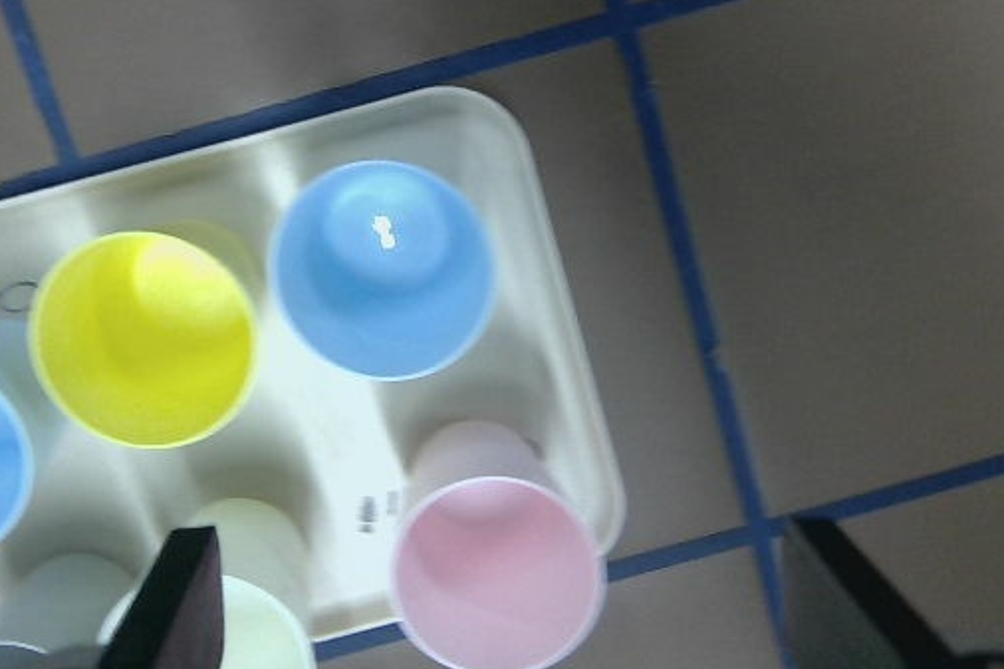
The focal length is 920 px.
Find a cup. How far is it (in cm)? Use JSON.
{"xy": [501, 580], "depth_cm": 34.9}
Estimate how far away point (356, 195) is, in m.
0.36
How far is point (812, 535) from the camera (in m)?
0.14
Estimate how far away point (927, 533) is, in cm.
42.2
